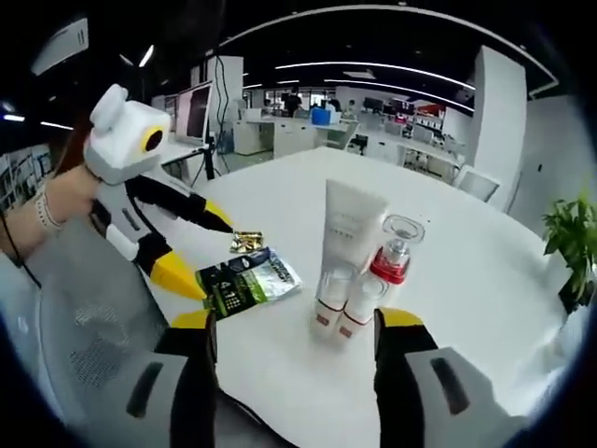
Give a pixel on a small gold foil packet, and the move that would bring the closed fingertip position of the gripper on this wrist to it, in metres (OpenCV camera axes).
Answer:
[246, 241], offset (-0.111, -0.021, 0.262)

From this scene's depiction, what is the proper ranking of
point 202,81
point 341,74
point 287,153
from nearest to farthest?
point 202,81 → point 287,153 → point 341,74

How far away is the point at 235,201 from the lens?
1.756 ft

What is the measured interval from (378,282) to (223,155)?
4122 millimetres

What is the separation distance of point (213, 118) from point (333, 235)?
4.265 meters

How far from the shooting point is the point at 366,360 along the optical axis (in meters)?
0.192

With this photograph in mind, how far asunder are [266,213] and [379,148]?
7.109 ft

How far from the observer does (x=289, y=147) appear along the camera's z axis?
2941mm

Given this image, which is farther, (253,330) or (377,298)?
(253,330)

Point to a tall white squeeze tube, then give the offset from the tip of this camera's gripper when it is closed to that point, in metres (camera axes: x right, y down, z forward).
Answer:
(349, 228), offset (0.036, -0.052, 0.045)

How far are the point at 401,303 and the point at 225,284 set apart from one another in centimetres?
28.5

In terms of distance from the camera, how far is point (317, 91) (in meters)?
4.666

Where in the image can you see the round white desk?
(485, 280)

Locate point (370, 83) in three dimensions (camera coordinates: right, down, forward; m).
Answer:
(1.962, -3.694, 3.932)

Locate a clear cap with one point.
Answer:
(405, 229)

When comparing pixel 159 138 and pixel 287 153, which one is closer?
pixel 159 138

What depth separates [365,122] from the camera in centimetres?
354.5

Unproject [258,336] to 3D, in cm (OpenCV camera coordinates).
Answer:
(-4.8, 14.6, 22.3)

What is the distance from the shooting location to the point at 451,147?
2.986m

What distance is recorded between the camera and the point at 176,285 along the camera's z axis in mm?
111

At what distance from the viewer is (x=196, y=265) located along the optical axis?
322 millimetres
